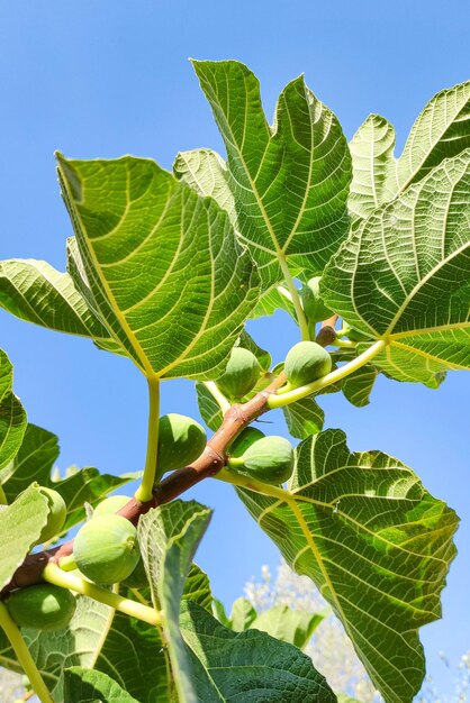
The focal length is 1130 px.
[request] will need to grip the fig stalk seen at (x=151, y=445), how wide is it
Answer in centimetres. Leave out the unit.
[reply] 0.5
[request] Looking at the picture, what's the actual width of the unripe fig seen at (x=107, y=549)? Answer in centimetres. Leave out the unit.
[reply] 3.2
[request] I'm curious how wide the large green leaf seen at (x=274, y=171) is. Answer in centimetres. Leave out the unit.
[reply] 9.4
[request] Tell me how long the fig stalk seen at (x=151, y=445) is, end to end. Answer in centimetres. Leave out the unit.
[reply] 6.3
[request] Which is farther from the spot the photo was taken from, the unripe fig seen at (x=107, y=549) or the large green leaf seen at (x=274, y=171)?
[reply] large green leaf
